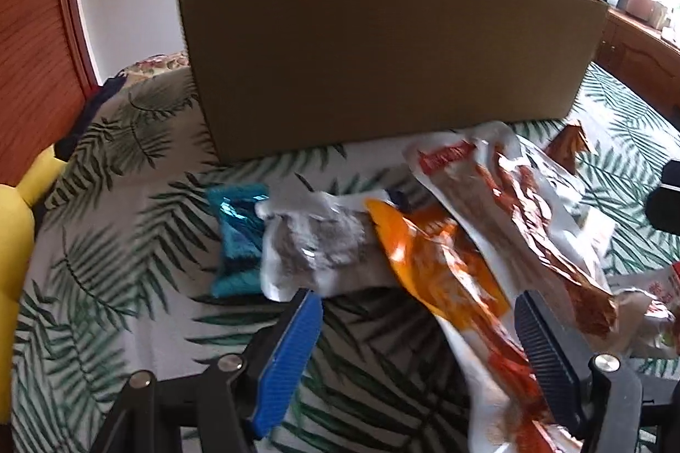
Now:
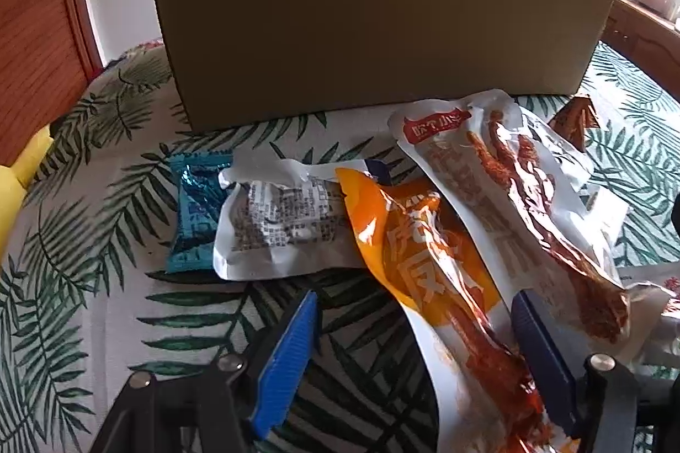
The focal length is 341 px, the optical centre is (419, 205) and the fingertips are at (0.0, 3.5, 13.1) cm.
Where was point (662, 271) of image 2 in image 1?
[646, 278]
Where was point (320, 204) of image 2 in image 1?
[356, 233]
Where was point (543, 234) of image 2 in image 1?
[542, 252]
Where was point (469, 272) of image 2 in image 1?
[483, 286]
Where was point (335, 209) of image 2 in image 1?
[368, 236]
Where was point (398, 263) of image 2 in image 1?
[426, 281]
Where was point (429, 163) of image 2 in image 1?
[443, 192]
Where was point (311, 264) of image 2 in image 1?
[349, 284]
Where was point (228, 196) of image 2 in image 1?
[268, 226]
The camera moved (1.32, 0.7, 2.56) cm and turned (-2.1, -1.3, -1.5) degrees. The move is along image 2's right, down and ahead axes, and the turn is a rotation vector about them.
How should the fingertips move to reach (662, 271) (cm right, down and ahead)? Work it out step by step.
Match in image 1: (646, 278)
Lens distortion: too large to triangulate
Estimated depth ≈ 14.3 cm
Right of the camera ≈ 12.7 cm
Down from the camera ≈ 3.4 cm
Offset = (right, down, depth) - fingertips = (12.7, 3.4, 14.3) - (0.0, 3.5, 13.1) = (12.7, -0.1, 1.2) cm
Between the fingers? no
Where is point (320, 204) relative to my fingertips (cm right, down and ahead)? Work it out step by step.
Match in image 1: (356, 233)
Lens distortion: small
With the camera's turn undone = (356, 233) rotated by (2.1, 1.3, 1.5) degrees = (364, 219)
Shift in x = 364 - 320 = 44 px
Pixels from centre = 364 - 419 = -55 px
Depth = (focal length · move right - pixels from centre · move ahead) / shift = (341 · 1.32 - (-55) · 2.56) / 44 = (450.12 - (-140.8)) / 44 = 590.92 / 44 = 13.4 cm
Right of the camera = (x - centre x) · depth / focal length = (320 - 419) · 13.4 / 341 = -3.9 cm
Down from the camera = (y - centre y) · depth / focal length = (204 - 205) · 13.4 / 341 = 0.0 cm
Offset = (right, down, depth) - fingertips = (-3.9, 0.0, 13.4) - (0.0, 3.5, 13.1) = (-3.9, -3.5, 0.3) cm
Between the fingers? no
